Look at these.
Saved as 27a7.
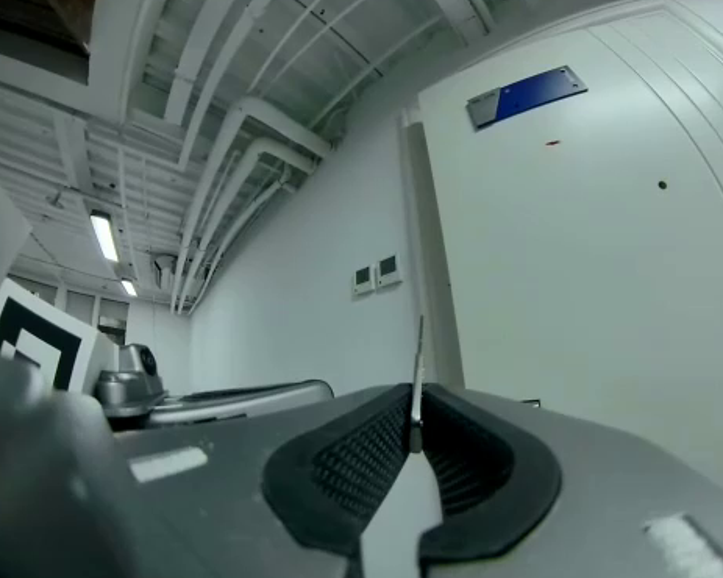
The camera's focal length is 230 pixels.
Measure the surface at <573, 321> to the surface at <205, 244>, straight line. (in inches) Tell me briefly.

Looks like 100.1 inches.

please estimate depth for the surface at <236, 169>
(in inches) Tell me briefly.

47.3 inches from the camera.

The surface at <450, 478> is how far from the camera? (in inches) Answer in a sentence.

The depth is 3.1 inches.

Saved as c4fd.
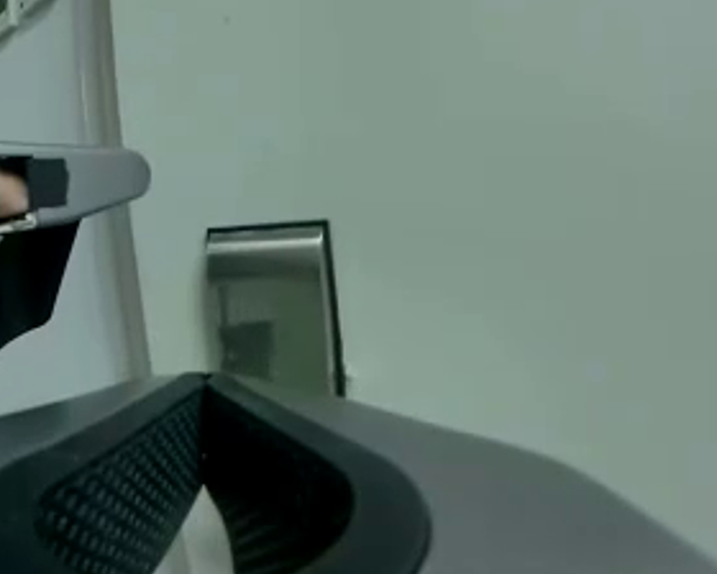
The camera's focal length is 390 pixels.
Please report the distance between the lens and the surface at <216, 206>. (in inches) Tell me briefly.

7.9 inches.

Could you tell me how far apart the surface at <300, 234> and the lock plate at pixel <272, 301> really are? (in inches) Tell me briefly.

Around 1.6 inches.

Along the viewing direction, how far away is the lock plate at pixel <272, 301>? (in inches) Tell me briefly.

Somewhere near 8.1 inches.

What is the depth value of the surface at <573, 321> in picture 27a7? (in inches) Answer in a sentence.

That's 10.4 inches.

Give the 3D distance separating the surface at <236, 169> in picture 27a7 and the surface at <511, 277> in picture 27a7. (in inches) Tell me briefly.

roughly 56.8 inches

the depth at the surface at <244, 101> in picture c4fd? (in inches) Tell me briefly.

Roughly 7.2 inches from the viewpoint.

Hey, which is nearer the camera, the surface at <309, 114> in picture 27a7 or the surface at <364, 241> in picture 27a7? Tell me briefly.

Should be the surface at <364, 241> in picture 27a7.

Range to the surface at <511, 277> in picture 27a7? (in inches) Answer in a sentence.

Its depth is about 13.5 inches.

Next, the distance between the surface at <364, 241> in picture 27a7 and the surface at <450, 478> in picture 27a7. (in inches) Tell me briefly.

Roughly 29.0 inches in a straight line.

